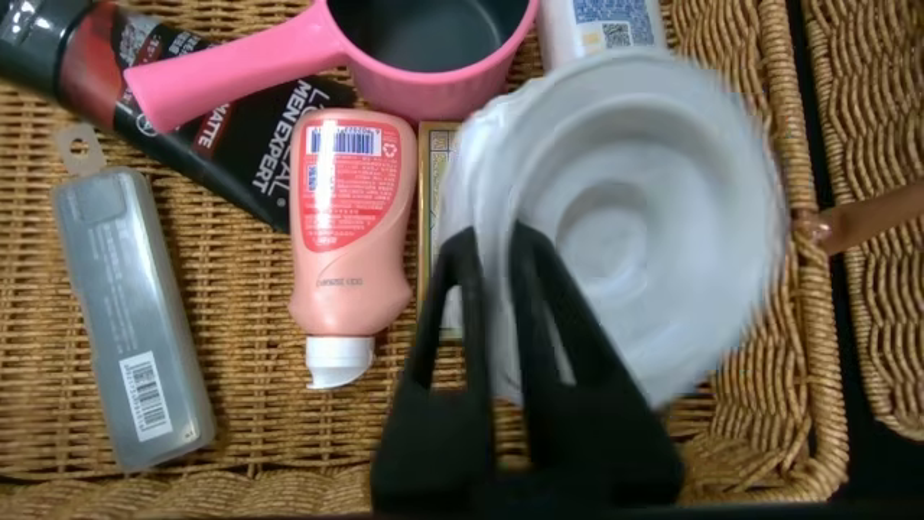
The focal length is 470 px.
The real-world width of the pink bottle is close to 4.4cm.
Measured end to end, the pink bottle is approximately 11.2cm.
The distance from the camera to the pink bottle comes out to 19.1cm.
